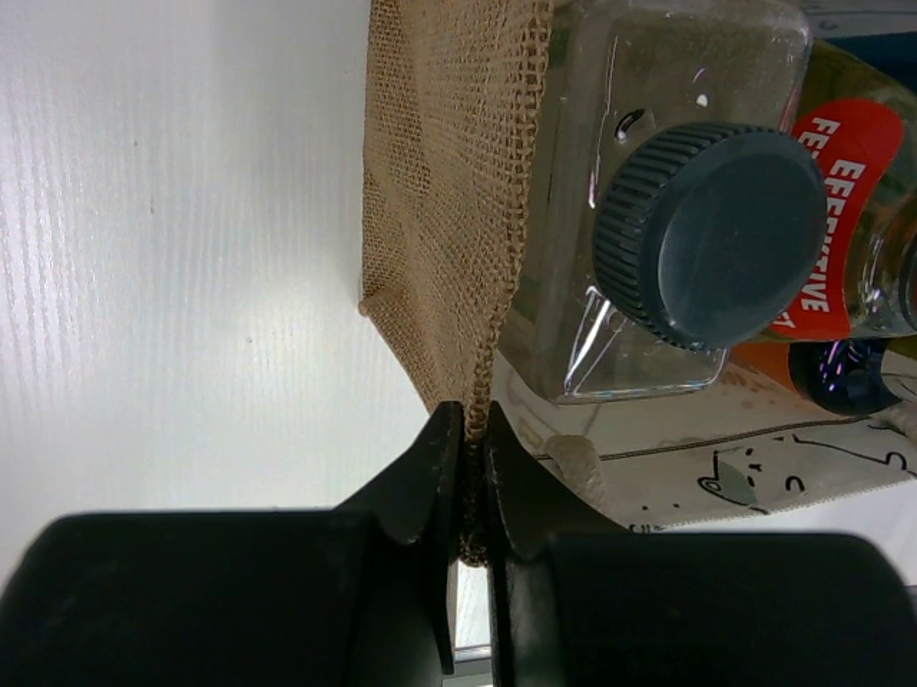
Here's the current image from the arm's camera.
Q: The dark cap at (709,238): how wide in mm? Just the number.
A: 35
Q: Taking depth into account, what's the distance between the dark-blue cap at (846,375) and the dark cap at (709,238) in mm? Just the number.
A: 117
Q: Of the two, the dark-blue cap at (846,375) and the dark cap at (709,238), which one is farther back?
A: dark-blue cap
